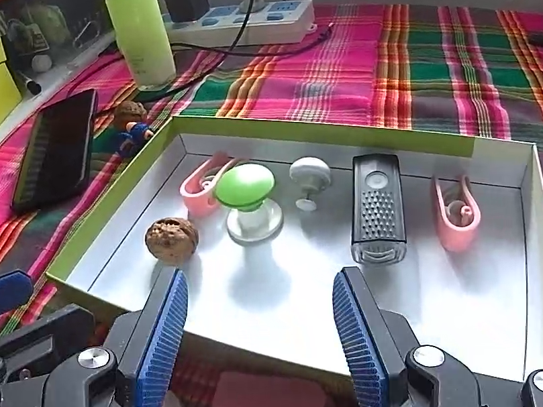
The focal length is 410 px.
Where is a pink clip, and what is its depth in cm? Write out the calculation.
Pixel: (197, 189)
Edges: (186, 208), (236, 159)
Apparent size = sqrt((236 - 186)^2 + (208 - 159)^2) = 70 px
Real size: about 4.5 cm
Distance = focal length * real size / apparent size = 410 * 4.5 / 70 = 26.4 cm
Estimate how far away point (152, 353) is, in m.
0.081
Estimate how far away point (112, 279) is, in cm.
23.1
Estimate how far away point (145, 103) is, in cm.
39.5
